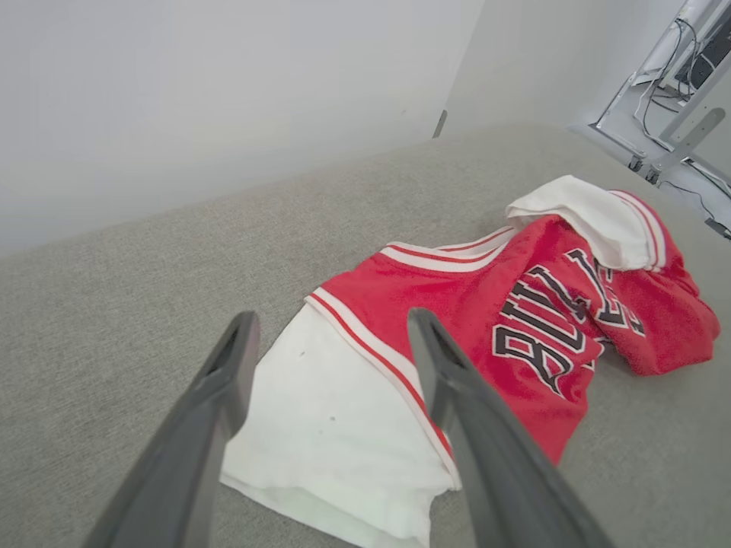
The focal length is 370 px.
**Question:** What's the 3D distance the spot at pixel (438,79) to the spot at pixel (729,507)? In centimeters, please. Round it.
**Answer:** Around 63 centimeters.

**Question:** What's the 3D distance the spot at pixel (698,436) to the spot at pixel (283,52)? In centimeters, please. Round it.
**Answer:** Around 53 centimeters.

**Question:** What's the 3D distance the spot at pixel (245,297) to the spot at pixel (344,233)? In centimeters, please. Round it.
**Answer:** Around 11 centimeters.

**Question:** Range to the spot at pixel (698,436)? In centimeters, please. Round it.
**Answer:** 29 centimeters from the camera.

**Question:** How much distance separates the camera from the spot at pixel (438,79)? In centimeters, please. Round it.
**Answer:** 64 centimeters, roughly.

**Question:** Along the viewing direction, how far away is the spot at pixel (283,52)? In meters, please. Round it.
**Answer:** Roughly 0.42 meters.

